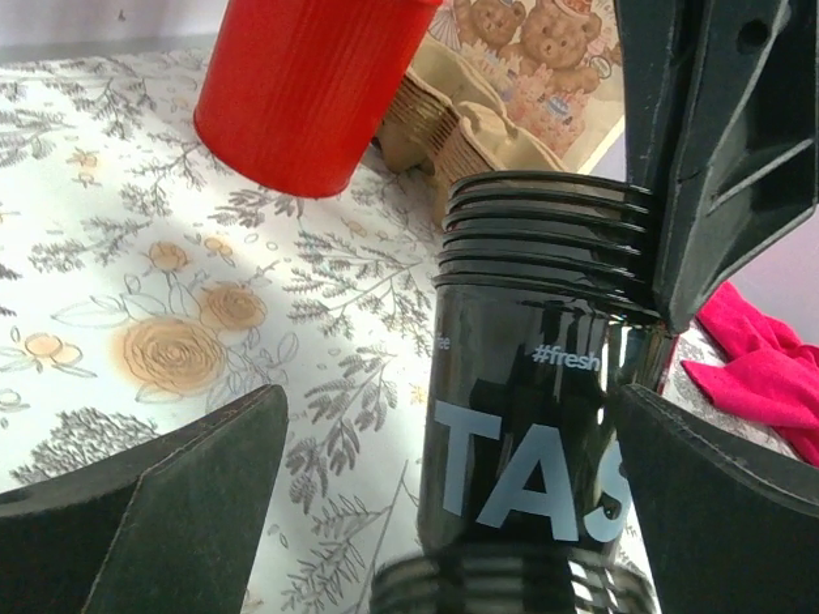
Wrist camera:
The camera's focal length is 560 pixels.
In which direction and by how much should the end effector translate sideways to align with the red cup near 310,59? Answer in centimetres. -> left by 7.8
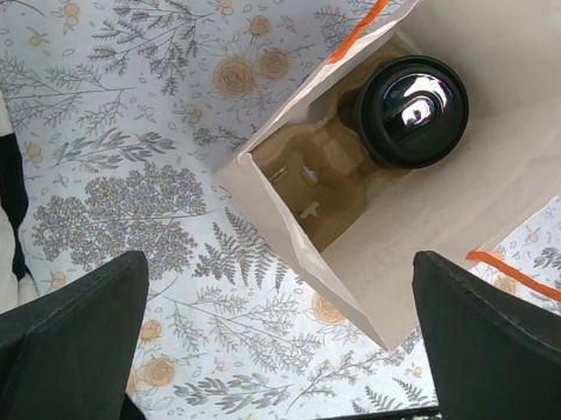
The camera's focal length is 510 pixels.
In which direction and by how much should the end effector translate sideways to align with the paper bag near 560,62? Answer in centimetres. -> right by 16.1
